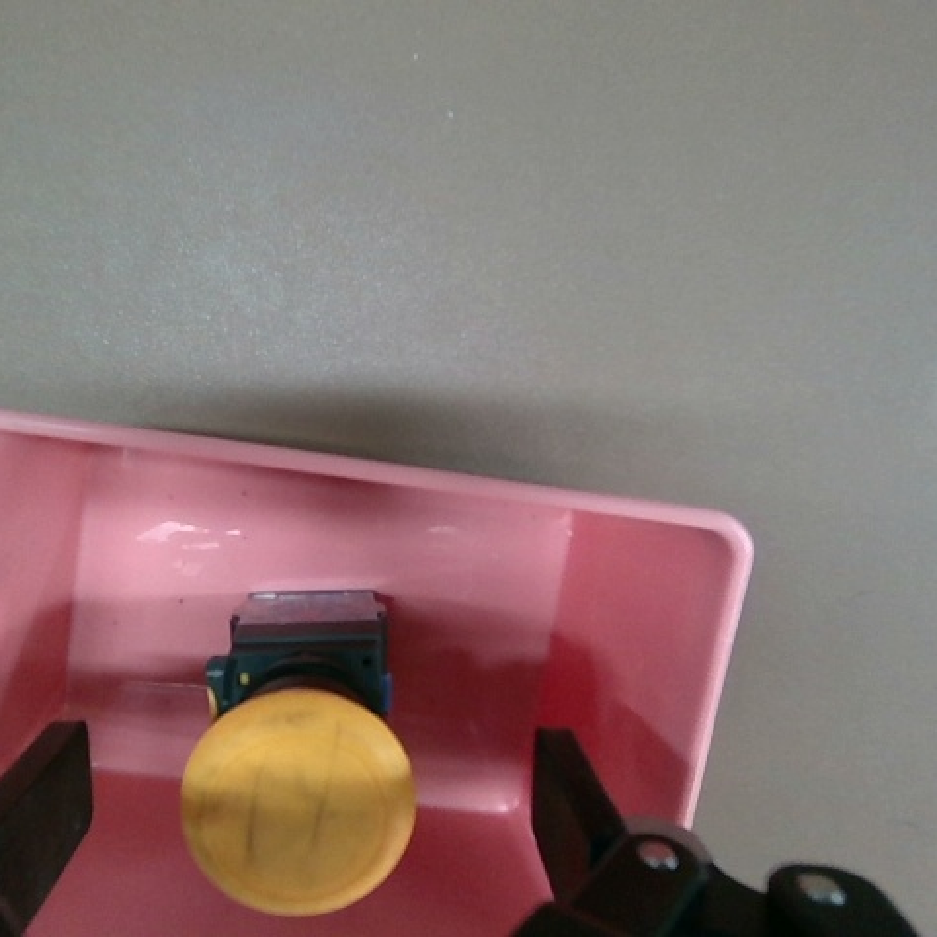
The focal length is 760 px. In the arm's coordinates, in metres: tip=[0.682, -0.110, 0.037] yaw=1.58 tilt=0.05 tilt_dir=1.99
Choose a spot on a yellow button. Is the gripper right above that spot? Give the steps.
Yellow button: at (295, 789)
Where the gripper would land: (318, 746)
Gap right in the picture ≈ -0.004 m
Gap up in the picture ≈ 0.012 m (measured in the arm's xy plane; from this camera angle, the point appears below the landing spot)
Picture right, in the arm's axes = (cos(yaw), sin(yaw)) = (cos(1.58), sin(1.58)) = (-0.009, 1.000)
Picture up, in the arm's axes = (-sin(yaw), cos(yaw)) = (-1.000, -0.009)
Move = gap right * picture right + gap up * picture up = -0.004 * (-0.009, 1.000) + 0.012 * (-1.000, -0.009) = (-0.012, -0.004) m
Target = tip + move = (0.682, -0.110) + (-0.012, -0.004) = (0.670, -0.114) m
Distance to move = sqrt((-0.012)^2 + (-0.004)^2) = 0.013 m
Lined up (within 0.02 m)? 0.013 < 0.02, so yes
